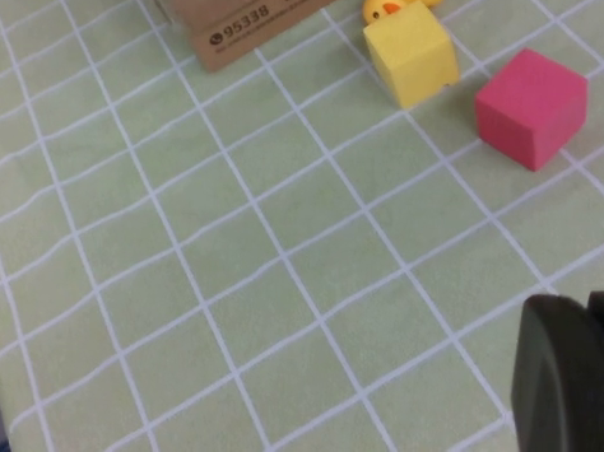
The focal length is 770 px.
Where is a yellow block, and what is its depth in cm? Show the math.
Location: (409, 43)
Edges: (394, 15), (434, 94)
Size in pixels = sqrt((434 - 394)**2 + (94 - 15)**2) = 89 px
Physical size ~ 5.0 cm
Depth = focal length * physical size / size in pixels = 770 * 5.0 / 89 = 43.3 cm
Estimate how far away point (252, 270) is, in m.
0.411
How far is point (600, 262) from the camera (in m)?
0.362
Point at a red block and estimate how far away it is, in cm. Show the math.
Location: (530, 108)
Edges: (503, 151), (559, 63)
Size in pixels = sqrt((559 - 503)**2 + (151 - 63)**2) = 104 px
Physical size ~ 5.2 cm
Depth = focal length * physical size / size in pixels = 770 * 5.2 / 104 = 38.5 cm
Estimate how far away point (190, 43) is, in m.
0.467
